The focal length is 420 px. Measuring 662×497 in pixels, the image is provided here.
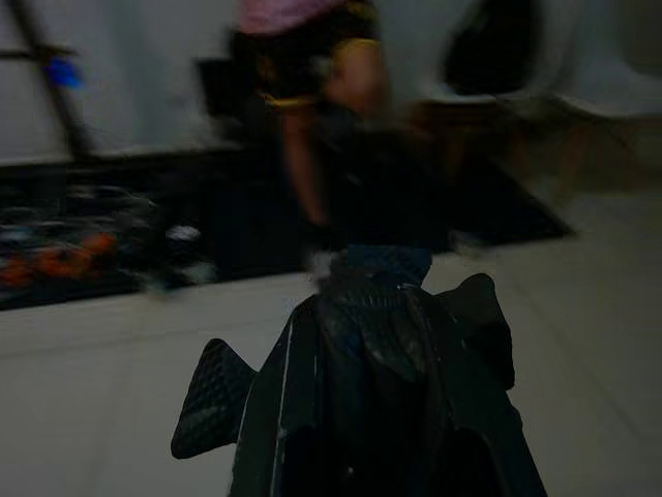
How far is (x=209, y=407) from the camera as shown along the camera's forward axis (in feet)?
0.325

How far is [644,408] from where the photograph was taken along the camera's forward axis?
90.5cm

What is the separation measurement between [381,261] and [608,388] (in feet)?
3.509

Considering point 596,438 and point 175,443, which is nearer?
point 175,443

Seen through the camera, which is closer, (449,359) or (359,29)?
(449,359)

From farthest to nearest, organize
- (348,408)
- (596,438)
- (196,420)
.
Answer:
1. (596,438)
2. (196,420)
3. (348,408)

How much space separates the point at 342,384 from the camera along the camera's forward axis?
0.241ft

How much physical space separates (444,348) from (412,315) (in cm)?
1.2

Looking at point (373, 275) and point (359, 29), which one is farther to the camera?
point (359, 29)

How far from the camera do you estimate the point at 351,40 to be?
95.7cm

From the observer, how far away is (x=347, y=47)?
95.4 centimetres

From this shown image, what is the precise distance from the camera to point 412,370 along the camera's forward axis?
2.90 inches

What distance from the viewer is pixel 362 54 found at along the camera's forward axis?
93.7 centimetres

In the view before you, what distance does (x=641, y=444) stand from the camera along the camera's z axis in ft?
2.812

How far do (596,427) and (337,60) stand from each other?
993mm

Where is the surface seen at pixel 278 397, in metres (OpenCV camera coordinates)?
(-0.009, 0.026, 0.073)

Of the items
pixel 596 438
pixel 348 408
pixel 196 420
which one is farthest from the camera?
pixel 596 438

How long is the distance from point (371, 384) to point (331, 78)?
3.464 feet

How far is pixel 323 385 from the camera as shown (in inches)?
2.91

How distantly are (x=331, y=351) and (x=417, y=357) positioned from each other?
0.63 inches

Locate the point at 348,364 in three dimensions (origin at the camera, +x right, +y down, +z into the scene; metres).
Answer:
(0.003, 0.022, 0.076)

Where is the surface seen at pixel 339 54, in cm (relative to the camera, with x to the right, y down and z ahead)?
(1.9, -44.2, 97.2)
